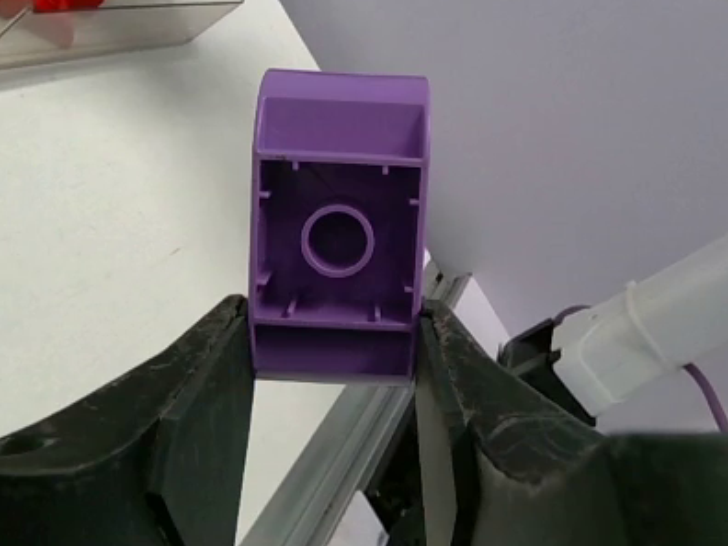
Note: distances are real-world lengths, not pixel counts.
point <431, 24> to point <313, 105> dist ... 661 mm
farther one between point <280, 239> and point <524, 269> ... point <524, 269>
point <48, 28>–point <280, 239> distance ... 313 mm
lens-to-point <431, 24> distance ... 747 mm
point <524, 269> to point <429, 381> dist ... 736 mm
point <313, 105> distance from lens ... 132 mm
